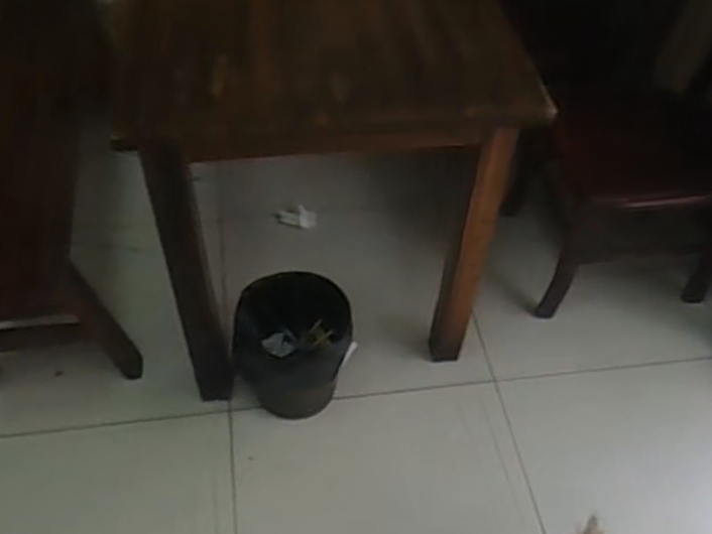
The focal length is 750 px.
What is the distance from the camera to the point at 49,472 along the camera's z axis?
1.509m

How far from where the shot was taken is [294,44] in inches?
47.04

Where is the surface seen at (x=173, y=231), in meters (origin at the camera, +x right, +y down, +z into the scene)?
(-0.306, -0.060, 1.264)

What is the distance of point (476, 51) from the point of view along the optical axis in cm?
115.0

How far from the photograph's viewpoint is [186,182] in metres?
1.214

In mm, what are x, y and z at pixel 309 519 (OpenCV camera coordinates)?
(-93, 500, 1488)

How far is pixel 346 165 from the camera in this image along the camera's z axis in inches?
77.83

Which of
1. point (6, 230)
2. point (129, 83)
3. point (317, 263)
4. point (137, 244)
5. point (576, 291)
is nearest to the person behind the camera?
point (129, 83)

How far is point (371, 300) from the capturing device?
6.634 ft

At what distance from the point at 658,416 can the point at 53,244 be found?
139.0 cm

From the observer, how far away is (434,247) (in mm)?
1920

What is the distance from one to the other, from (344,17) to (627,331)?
42.51 inches

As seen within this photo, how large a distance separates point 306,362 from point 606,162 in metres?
1.053

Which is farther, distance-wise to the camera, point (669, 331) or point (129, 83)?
point (669, 331)

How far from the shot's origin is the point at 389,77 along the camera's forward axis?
1.148 metres

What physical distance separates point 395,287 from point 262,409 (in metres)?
0.555

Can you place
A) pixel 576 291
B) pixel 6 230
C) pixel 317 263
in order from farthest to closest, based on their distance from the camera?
1. pixel 317 263
2. pixel 576 291
3. pixel 6 230

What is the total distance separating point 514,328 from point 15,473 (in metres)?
1.182

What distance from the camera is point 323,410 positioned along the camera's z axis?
1593mm

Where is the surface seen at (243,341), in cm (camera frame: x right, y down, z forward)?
(-22.8, 15.0, 152.5)

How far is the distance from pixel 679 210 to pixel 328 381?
3.074 ft

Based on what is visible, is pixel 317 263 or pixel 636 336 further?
pixel 317 263

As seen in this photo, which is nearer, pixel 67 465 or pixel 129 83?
pixel 129 83
